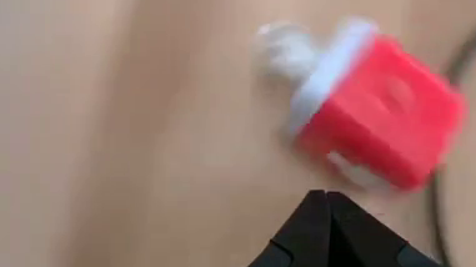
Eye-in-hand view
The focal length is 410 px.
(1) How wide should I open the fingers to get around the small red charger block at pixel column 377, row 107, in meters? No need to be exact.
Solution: 0.04 meters
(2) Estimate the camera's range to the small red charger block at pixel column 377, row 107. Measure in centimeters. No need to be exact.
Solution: 10 centimeters
